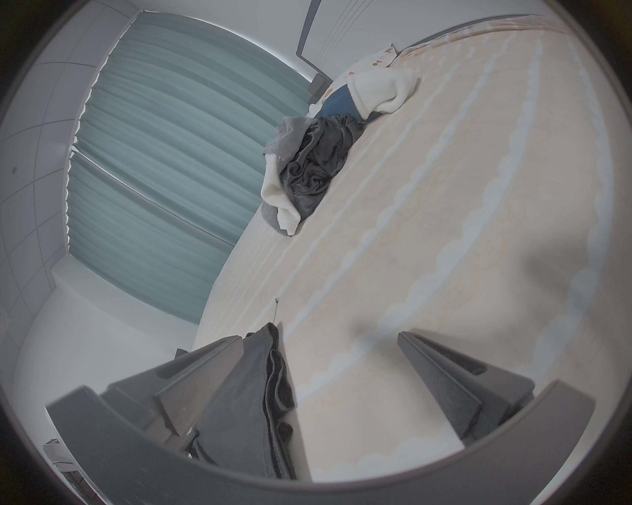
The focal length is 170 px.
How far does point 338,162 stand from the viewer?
0.300m

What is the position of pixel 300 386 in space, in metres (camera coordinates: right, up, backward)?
(-0.015, -0.126, -0.136)

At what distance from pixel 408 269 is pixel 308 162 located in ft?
0.845

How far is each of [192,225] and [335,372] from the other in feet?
6.266

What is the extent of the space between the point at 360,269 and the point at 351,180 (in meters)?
0.160

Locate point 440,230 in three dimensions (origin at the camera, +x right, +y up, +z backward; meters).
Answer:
(0.088, 0.016, -0.104)

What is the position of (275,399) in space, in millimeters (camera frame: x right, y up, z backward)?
(-40, -146, -136)

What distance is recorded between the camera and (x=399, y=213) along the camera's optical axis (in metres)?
0.142

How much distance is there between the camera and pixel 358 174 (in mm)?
236

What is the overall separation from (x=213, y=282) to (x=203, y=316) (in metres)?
0.977

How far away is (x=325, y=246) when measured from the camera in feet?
0.712

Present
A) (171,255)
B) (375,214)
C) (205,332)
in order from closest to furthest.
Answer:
(375,214) < (205,332) < (171,255)

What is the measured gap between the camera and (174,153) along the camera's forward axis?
110.3 cm

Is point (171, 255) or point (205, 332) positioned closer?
point (205, 332)

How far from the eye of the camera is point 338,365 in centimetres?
11.9

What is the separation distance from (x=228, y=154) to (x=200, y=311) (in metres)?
2.084

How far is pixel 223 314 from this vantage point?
0.537 m

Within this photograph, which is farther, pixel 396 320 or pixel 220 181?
pixel 220 181

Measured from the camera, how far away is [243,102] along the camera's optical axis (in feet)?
3.463

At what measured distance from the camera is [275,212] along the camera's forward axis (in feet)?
1.056

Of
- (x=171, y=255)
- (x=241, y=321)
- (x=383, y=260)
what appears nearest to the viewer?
(x=383, y=260)

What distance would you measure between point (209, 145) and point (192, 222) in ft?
2.506

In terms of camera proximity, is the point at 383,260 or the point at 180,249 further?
the point at 180,249
